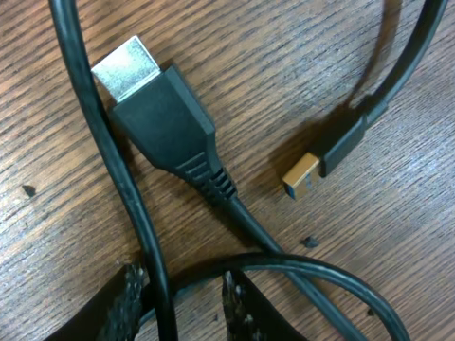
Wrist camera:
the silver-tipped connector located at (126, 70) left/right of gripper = left
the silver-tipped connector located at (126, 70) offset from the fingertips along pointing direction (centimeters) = 0.9
